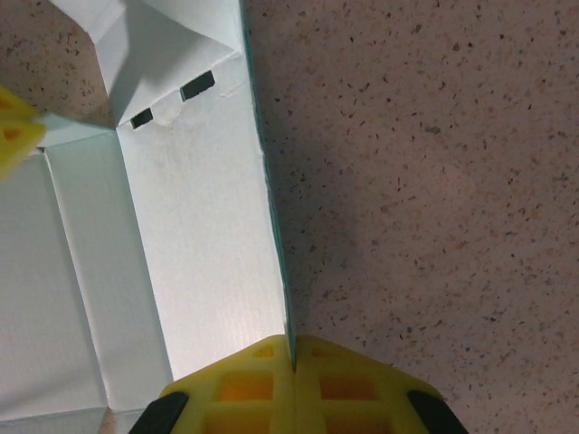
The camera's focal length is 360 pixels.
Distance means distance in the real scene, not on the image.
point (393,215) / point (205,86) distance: 10.6 cm.
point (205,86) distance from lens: 14.6 cm.
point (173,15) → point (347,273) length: 14.2 cm.
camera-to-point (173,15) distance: 14.7 cm.
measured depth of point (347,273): 18.3 cm.
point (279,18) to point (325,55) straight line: 2.7 cm.
